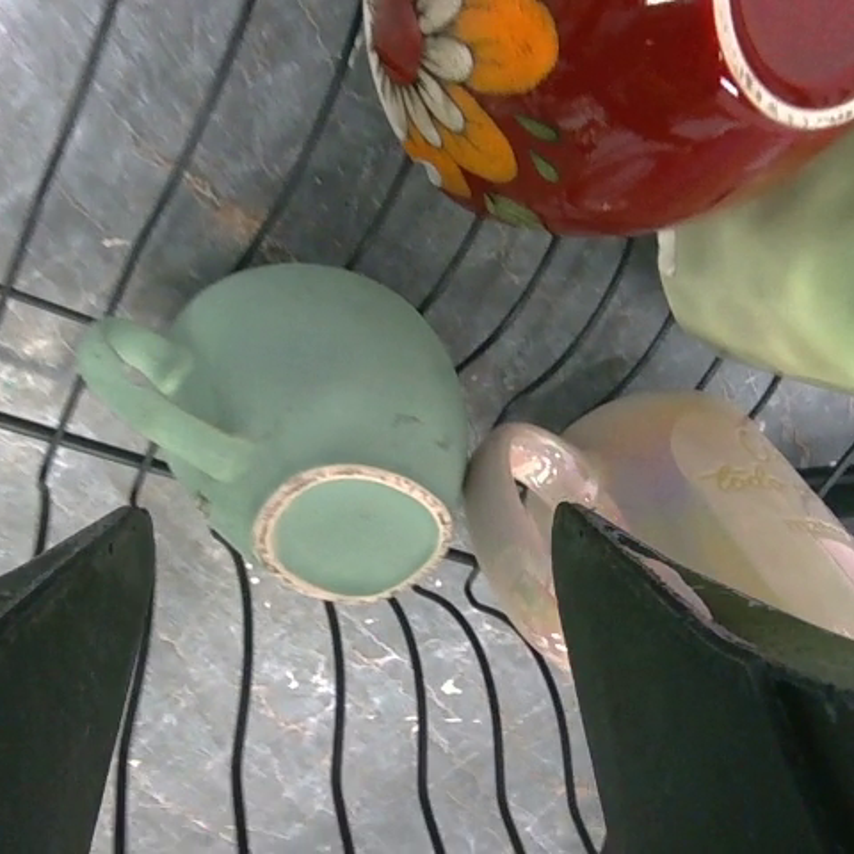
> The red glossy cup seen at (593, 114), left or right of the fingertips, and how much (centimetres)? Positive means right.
4.6
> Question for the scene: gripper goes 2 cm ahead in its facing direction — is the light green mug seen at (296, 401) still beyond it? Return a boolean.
true
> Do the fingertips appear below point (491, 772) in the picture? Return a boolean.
false
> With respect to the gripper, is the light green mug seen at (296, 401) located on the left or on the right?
left
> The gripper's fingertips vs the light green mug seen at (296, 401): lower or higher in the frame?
lower
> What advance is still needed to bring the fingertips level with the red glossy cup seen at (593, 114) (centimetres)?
5.5
